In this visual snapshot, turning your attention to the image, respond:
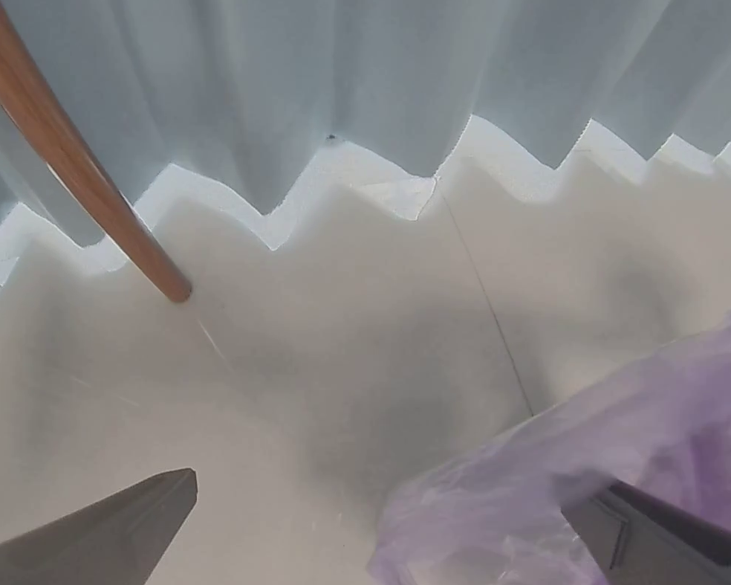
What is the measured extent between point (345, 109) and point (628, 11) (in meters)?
0.30

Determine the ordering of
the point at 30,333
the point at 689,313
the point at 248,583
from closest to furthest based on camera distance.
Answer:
1. the point at 248,583
2. the point at 30,333
3. the point at 689,313

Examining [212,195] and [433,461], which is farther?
[212,195]

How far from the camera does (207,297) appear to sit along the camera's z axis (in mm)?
377

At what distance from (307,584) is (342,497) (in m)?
0.08

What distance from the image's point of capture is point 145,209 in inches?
15.93

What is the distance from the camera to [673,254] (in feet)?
1.52

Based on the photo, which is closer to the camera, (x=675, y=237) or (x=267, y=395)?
(x=267, y=395)

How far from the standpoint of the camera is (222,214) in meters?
0.42

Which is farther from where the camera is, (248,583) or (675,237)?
(675,237)

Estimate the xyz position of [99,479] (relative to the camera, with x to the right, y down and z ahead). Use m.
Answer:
(-0.239, 0.170, 0.286)

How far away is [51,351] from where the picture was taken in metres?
0.33

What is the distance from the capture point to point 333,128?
0.42 m

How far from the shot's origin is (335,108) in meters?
0.40

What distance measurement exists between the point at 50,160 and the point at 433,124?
0.32 metres

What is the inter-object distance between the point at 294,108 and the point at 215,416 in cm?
29.2

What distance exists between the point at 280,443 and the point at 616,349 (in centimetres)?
38.1

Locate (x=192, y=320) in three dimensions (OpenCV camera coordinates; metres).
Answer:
(-0.172, 0.028, 0.365)

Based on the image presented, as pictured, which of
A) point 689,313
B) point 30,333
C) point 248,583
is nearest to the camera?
point 248,583

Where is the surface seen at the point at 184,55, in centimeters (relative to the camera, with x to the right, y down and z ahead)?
(-14.7, -19.1, 26.4)

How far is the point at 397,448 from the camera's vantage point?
1.088ft

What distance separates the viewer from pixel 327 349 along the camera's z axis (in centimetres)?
36.6

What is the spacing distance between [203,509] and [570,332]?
0.41 metres
